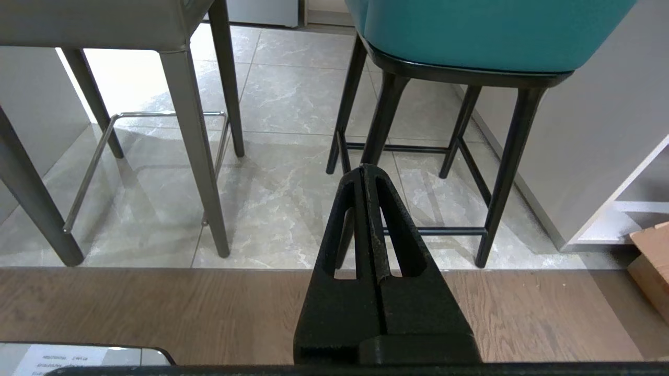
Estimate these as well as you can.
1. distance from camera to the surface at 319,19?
The camera sees the surface at 319,19 at a depth of 216.5 cm.
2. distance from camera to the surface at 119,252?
The camera sees the surface at 119,252 at a depth of 85.4 cm.
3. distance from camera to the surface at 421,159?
The camera sees the surface at 421,159 at a depth of 126.0 cm.
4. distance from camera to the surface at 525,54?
The camera sees the surface at 525,54 at a depth of 50.4 cm.
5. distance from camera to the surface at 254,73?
The camera sees the surface at 254,73 at a depth of 163.1 cm.
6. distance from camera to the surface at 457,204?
The camera sees the surface at 457,204 at a depth of 110.0 cm.
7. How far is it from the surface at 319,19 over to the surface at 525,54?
From the surface at 319,19 to the surface at 525,54 it is 192.1 cm.
